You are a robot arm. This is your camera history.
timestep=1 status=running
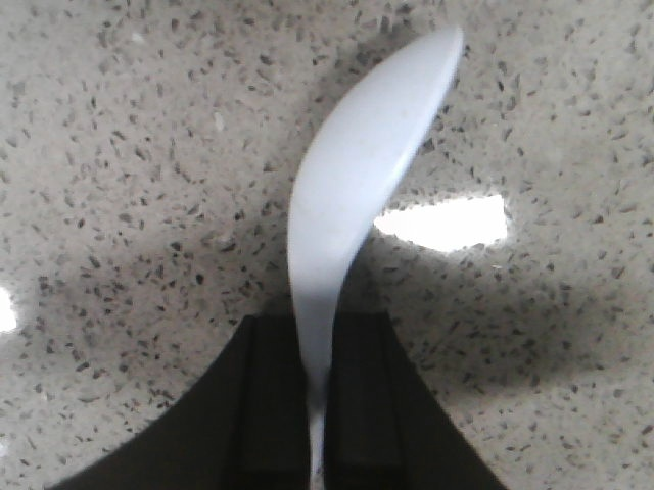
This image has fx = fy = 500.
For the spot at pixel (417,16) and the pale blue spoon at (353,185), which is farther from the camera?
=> The spot at pixel (417,16).
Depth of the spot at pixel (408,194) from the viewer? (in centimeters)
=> Approximately 12.7 cm.
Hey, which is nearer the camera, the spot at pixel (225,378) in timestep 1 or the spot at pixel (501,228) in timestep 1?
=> The spot at pixel (225,378) in timestep 1.
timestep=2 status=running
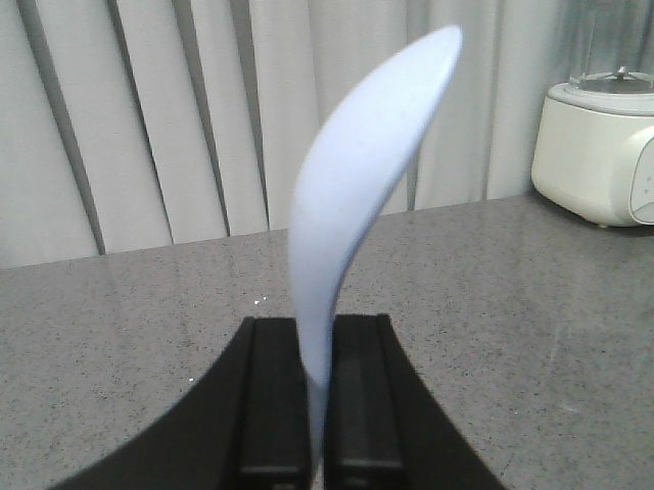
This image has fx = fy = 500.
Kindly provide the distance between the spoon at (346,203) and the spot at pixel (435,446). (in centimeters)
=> Approximately 4.2 cm.
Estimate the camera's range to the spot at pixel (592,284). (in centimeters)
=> Approximately 59.2 cm.
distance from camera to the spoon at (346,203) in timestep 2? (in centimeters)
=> Approximately 9.1 cm.
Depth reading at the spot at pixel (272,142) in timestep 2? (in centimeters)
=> Approximately 70.4 cm.
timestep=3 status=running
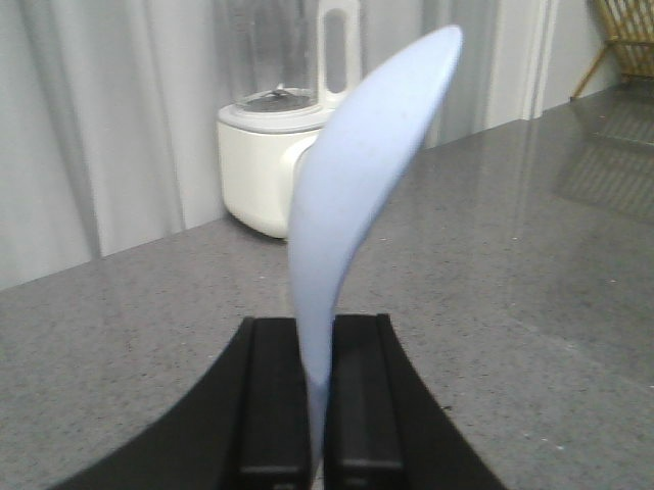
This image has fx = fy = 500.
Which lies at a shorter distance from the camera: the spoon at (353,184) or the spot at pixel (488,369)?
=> The spoon at (353,184).
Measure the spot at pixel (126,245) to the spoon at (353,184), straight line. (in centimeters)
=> Approximately 69.9 cm.
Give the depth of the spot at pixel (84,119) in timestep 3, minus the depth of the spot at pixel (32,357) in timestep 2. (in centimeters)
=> 10.9 cm.
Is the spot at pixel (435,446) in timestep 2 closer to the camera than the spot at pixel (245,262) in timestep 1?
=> Yes.
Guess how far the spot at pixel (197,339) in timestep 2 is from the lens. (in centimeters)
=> Approximately 54.4 cm.
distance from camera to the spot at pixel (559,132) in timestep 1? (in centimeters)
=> Approximately 12.3 cm.
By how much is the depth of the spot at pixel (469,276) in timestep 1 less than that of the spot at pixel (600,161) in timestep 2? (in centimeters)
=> 52.8 cm.
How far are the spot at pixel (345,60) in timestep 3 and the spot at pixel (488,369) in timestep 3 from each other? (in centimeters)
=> Approximately 43.0 cm.
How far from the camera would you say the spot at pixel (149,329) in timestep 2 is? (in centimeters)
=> Approximately 56.4 cm.
